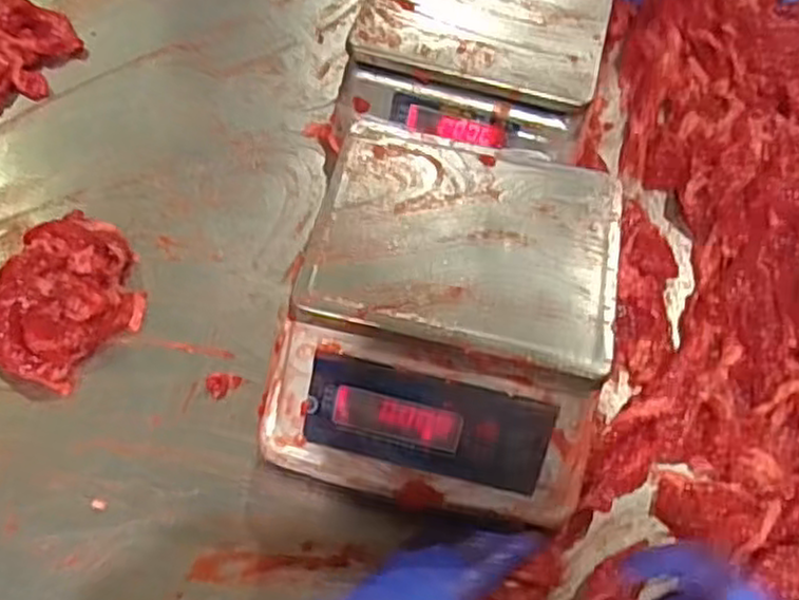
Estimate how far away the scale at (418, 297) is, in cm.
57.0
